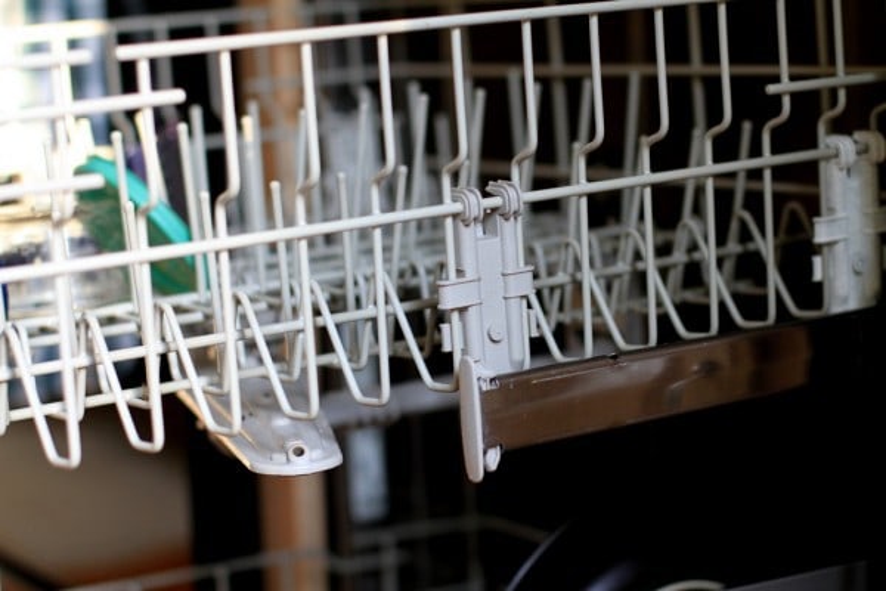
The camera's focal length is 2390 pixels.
Find how much deeper the green object at <112, 231> is than the white plastic clip at <488, 309> in this image. No need to be exact. Write numbers in words.
twenty-one centimetres
Which is further into the scene, the surface at <551, 485> or the surface at <465, 212>?
the surface at <551, 485>
How far is the surface at <677, 473> from me, looking through this camera? No need to be exact. Write numbers in words.
one hundred twenty-seven centimetres
what's the real distance the green object at <112, 231> to the white plastic clip at <488, 309>
No need to be exact. Write numbers in words.
thirty centimetres
